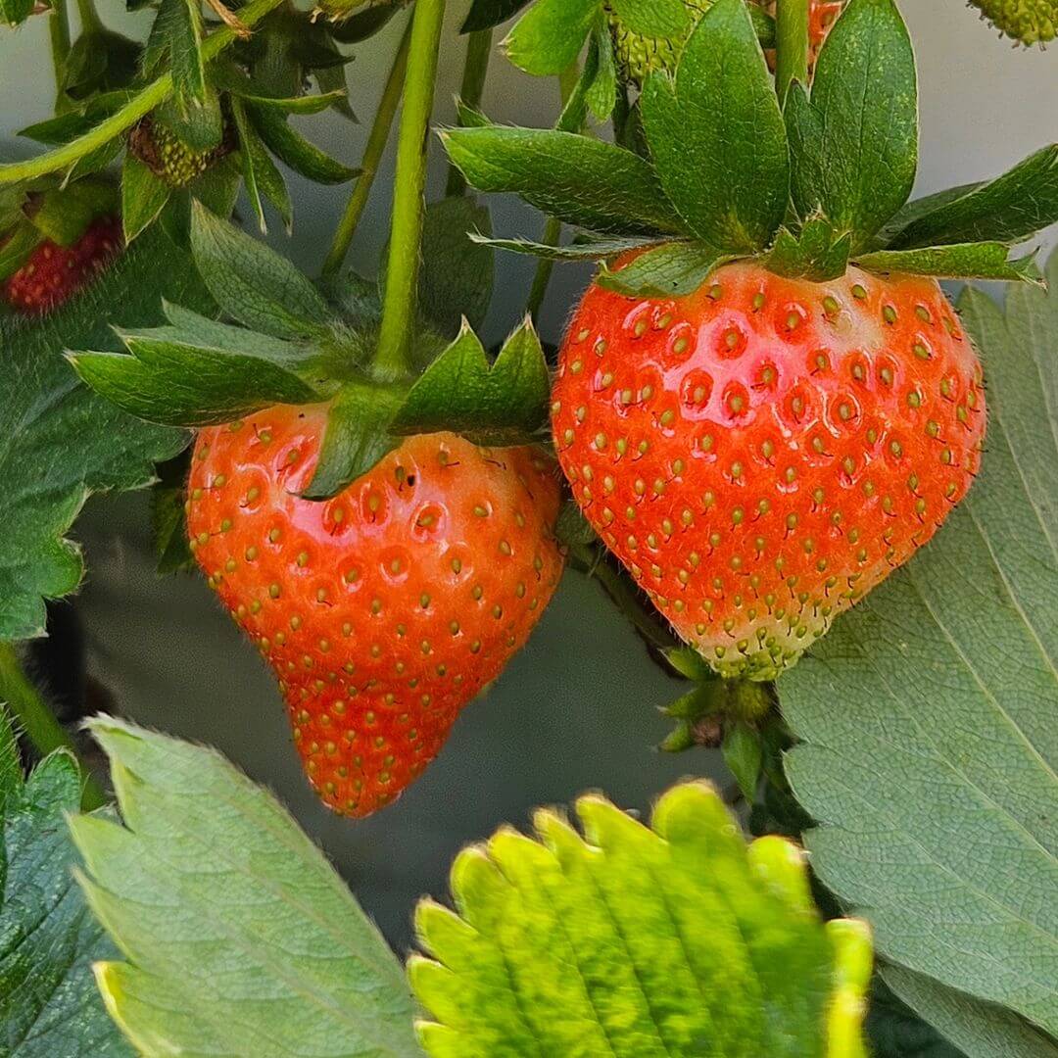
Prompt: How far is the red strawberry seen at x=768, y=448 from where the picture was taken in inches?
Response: 5.6 inches

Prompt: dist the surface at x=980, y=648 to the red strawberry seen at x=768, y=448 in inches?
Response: 1.5 inches

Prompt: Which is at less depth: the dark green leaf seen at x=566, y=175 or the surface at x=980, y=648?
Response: The dark green leaf seen at x=566, y=175

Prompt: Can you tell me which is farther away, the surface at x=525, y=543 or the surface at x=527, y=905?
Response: The surface at x=525, y=543

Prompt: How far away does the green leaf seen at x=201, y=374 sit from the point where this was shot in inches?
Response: 5.9 inches

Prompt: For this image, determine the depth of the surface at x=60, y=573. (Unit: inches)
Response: 6.8 inches

